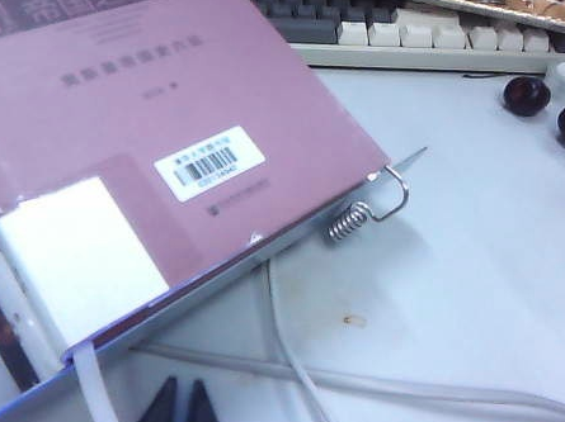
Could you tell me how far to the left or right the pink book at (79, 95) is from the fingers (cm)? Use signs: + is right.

-5.1

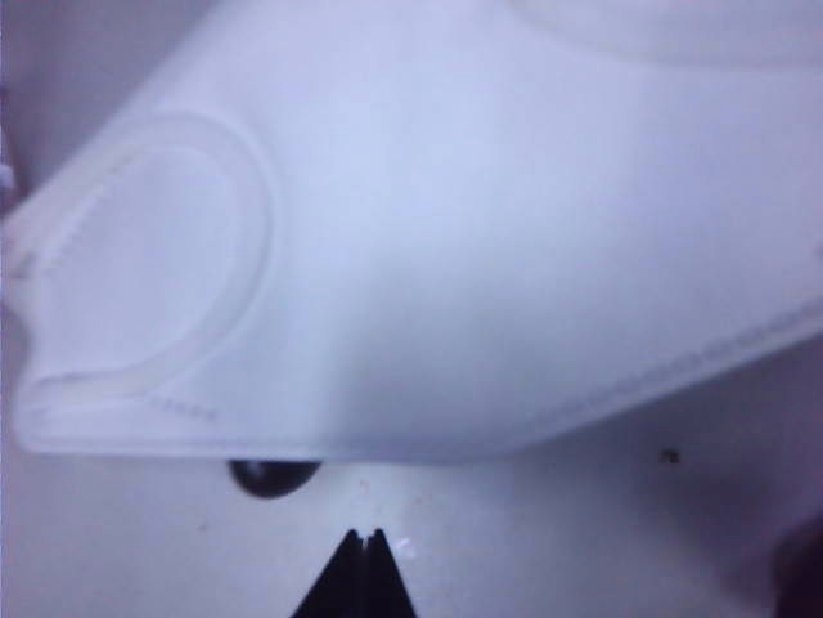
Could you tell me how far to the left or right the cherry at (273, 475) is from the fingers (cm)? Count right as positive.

-1.9

